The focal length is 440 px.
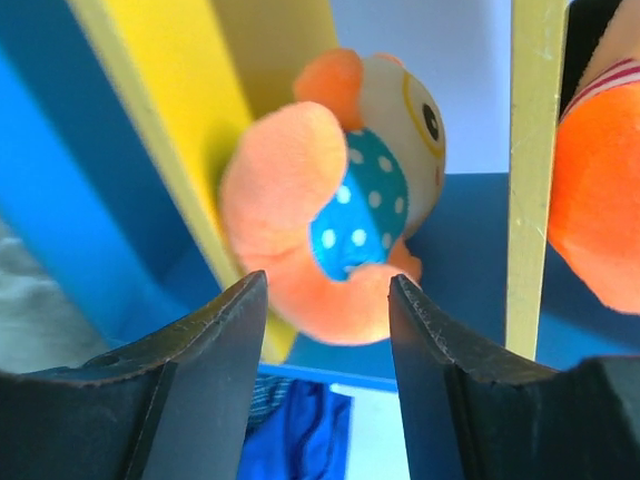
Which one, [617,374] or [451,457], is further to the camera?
[451,457]

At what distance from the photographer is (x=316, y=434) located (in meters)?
0.335

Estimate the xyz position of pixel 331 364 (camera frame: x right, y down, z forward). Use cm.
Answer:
(0.7, 7.1, 25.1)

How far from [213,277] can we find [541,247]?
0.245m

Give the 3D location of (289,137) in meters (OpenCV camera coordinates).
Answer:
(-0.010, -0.035, 0.151)

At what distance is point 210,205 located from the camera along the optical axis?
0.189 meters

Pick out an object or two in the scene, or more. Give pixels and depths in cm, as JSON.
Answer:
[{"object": "blue dotted shirt", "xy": [333, 226], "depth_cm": 18.1}, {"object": "red-striped shirt", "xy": [628, 203], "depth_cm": 13.3}]

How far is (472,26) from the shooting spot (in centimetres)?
36.0

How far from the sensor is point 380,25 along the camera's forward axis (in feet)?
1.228

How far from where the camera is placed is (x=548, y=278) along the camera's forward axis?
10.03 inches

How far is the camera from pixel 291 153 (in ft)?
0.509

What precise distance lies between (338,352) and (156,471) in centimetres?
19.2

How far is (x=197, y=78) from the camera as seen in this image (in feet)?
0.588

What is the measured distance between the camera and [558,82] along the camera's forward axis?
0.111 m

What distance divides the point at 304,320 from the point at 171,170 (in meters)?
0.084

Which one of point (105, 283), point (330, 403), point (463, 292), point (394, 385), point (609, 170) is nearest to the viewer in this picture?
point (609, 170)

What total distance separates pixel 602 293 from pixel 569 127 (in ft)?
0.219

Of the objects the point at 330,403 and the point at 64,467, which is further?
the point at 330,403
